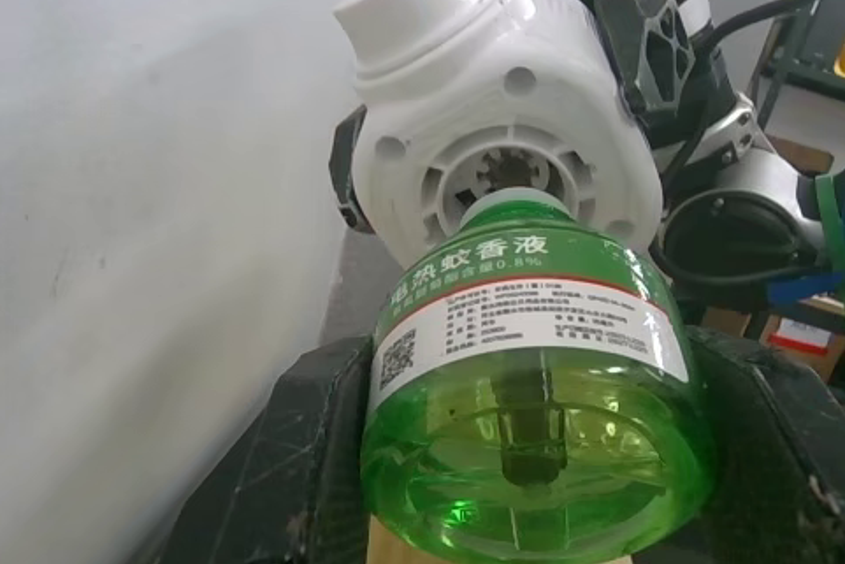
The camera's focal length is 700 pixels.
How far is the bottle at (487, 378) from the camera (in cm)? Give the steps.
Actual size: about 3.6 cm
Endpoints: (371, 378), (696, 378)
Apparent size = 696 - 371 = 325 px
Distance from the camera = focal length * actual size / apparent size = 700 * 3.6 / 325 = 7.8 cm
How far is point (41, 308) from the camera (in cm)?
24.1
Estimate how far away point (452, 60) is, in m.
0.114
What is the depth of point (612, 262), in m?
0.081
